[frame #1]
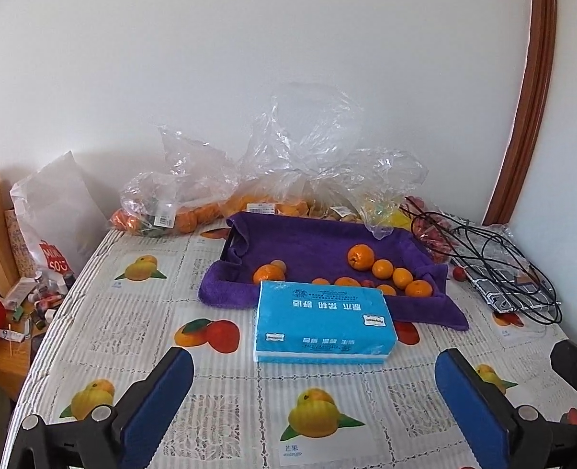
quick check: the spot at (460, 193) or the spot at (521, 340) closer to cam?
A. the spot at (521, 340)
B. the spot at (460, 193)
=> A
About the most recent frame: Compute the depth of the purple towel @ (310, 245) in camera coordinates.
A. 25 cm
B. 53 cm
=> B
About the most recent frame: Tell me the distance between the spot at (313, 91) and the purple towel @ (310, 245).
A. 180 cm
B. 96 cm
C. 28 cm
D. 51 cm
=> C
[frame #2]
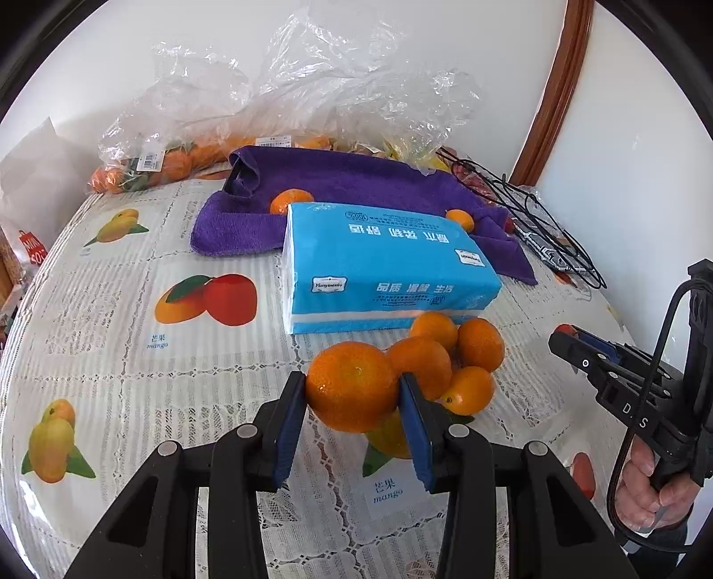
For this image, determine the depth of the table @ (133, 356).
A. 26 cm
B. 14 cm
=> B
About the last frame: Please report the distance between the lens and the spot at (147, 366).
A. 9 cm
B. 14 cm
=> B
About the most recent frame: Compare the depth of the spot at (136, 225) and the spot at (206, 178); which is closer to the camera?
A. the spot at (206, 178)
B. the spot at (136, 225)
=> B
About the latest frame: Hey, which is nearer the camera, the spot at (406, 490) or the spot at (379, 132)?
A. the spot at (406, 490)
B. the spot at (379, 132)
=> A
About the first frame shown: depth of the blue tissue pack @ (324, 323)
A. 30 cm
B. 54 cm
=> A
